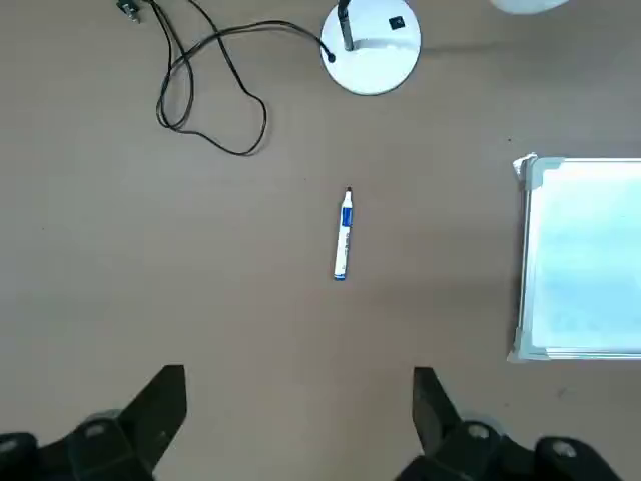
Gripper needs to go left or right to reach the marker? Return JSON. Answer: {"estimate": "right"}
What is the vertical displacement of the marker from the gripper axis in the gripper's own frame? Report lengths in centimetres. Return JSON. Count down as positive. Answer: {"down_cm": -5.0}
Please report the distance between the lens and the marker. Report lengths in centimetres. Return JSON. Answer: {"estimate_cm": 56.9}
